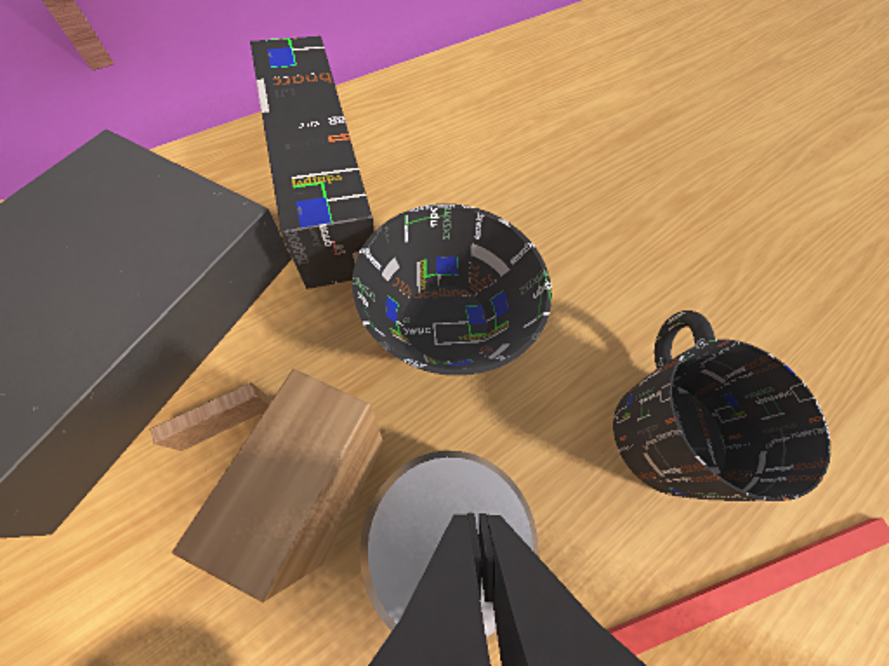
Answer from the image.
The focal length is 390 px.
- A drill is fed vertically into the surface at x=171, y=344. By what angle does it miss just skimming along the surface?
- roughly 0°
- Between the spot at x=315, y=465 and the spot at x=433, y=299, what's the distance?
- roughly 153mm
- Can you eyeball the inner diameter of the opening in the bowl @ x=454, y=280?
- roughly 104mm
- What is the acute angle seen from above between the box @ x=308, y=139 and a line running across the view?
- roughly 73°
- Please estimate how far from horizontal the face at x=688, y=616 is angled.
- roughly 0°
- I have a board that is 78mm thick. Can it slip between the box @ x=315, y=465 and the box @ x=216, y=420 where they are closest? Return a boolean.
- false
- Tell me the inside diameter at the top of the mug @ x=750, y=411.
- roughly 76mm
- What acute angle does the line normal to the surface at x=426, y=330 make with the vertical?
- roughly 0°
